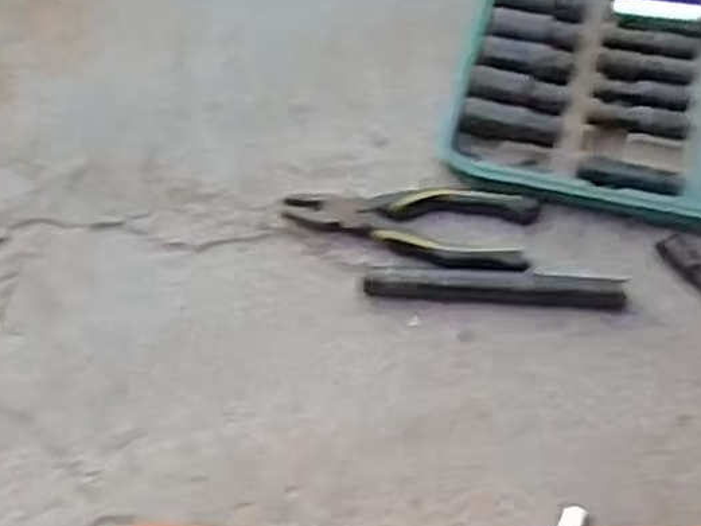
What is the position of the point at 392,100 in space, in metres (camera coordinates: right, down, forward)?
(0.036, -0.140, 0.758)

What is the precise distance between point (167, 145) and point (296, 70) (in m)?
0.127

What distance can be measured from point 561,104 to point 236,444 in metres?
0.361

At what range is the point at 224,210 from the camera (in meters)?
0.699

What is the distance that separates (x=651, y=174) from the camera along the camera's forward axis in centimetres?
65.7

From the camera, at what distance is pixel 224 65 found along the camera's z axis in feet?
2.553

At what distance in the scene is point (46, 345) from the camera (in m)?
0.653

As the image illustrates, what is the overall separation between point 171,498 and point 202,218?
216 millimetres

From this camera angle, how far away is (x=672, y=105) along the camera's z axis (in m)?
0.692

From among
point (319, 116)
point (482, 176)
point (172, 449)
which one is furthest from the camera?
point (319, 116)

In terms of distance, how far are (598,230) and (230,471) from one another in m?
0.312

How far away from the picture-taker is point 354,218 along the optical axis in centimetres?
67.1

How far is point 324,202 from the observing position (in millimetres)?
675

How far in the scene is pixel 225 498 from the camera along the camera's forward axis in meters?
0.581

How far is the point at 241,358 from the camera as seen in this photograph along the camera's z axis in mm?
643

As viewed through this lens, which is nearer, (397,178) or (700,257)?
(700,257)

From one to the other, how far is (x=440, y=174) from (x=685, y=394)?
0.795 ft

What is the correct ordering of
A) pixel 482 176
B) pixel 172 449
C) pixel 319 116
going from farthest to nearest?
pixel 319 116 → pixel 482 176 → pixel 172 449

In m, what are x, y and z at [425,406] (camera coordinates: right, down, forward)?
(0.052, 0.097, 0.604)

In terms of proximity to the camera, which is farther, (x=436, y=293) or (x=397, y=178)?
(x=397, y=178)

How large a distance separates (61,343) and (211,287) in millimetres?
111

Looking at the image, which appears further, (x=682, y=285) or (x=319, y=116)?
(x=319, y=116)

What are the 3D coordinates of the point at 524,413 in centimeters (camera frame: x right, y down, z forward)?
(11.7, 10.0, 59.3)
